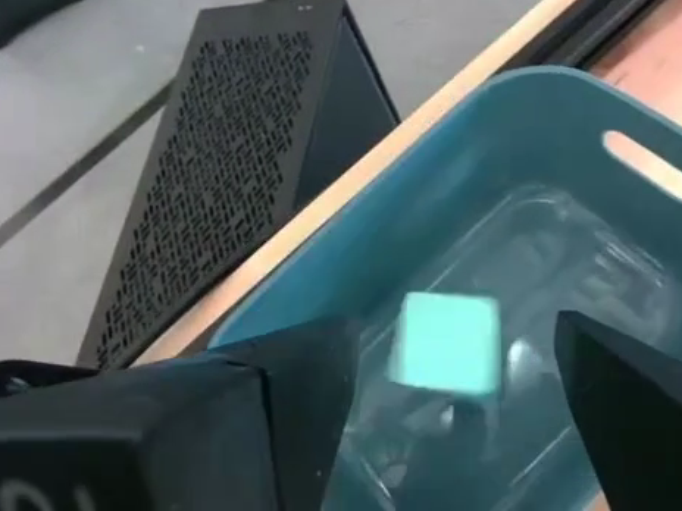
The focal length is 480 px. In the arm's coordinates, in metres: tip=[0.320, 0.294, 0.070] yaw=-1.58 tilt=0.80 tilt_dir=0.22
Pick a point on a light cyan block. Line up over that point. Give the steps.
Light cyan block: at (447, 342)
Going straight down, the gripper lands at: (475, 366)
Gap right in the picture ≈ -0.008 m
Gap up in the picture ≈ 0.008 m
Picture right, in the arm's axes = (cos(yaw), sin(yaw)) = (cos(-1.58), sin(-1.58)) = (-0.009, -1.000)
Picture up, in the arm's axes = (-sin(yaw), cos(yaw)) = (1.000, -0.009)
Move = gap right · picture right + gap up · picture up = -0.008 · (-0.009, -1.000) + 0.008 · (1.000, -0.009) = (0.008, 0.008) m
New position = tip + move = (0.320, 0.294) + (0.008, 0.008) = (0.328, 0.302) m
Distance to move = √(0.008² + 0.008²) = 0.011 m
Lined up before moving (within 0.02 m)? 0.011 < 0.02, so yes
